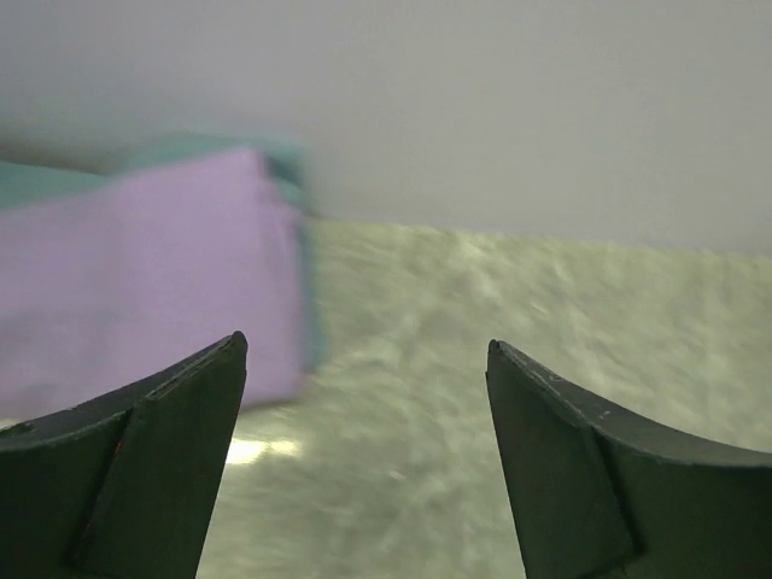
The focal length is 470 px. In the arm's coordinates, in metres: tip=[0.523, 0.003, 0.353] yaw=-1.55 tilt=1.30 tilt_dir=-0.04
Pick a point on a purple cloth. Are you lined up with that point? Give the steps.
Purple cloth: at (133, 274)
Where the gripper would land if lowered vertically: (304, 446)
Offset right in the image ≈ -0.157 m
Offset up in the image ≈ 0.123 m
Image right, in the arm's axes = (cos(yaw), sin(yaw)) = (cos(-1.55), sin(-1.55)) = (0.021, -1.000)
Image up, in the arm's axes = (-sin(yaw), cos(yaw)) = (1.000, 0.021)
Move = offset right * image right + offset up * image up = -0.157 * (0.021, -1.000) + 0.123 * (1.000, 0.021) = (0.120, 0.160) m
Target = tip + move = (0.523, 0.003) + (0.120, 0.160) = (0.643, 0.163) m
Length of the move = sqrt(0.120^2 + 0.160^2) = 0.200 m
Lined up (within 0.02 m)? 0.200 >= 0.02, so no
